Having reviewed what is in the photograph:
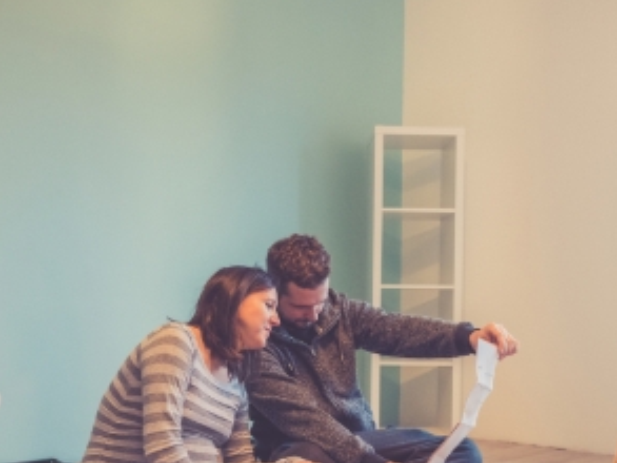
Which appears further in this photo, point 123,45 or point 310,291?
point 123,45

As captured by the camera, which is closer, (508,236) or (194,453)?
(194,453)

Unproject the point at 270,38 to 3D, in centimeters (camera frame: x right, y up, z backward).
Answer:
(-16, 78, -379)

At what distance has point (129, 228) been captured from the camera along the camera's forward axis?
3.28m

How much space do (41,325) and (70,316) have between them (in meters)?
0.11

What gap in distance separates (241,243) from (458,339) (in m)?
1.52

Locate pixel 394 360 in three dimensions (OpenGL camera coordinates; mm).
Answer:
(370, -556, -3854)

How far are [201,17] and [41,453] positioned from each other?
1726 millimetres

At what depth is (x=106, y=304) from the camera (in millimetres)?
3202

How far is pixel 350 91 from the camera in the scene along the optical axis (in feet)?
13.4

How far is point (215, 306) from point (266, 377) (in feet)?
1.23

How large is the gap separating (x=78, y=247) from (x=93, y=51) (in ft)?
2.26

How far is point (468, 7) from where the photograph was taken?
13.4ft

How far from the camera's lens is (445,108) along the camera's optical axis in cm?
413

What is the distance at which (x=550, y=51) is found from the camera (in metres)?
3.77

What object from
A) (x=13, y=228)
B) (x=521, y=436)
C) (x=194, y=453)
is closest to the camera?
(x=194, y=453)

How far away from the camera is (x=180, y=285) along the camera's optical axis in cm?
341

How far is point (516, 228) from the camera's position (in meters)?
3.84

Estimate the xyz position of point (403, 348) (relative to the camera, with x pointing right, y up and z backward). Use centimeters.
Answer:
(25, -30, -233)

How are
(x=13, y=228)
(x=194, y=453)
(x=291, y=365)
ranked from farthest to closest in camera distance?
(x=13, y=228) → (x=291, y=365) → (x=194, y=453)

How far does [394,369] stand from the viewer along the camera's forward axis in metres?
4.20

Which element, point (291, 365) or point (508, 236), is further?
point (508, 236)

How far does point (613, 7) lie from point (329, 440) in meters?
2.33
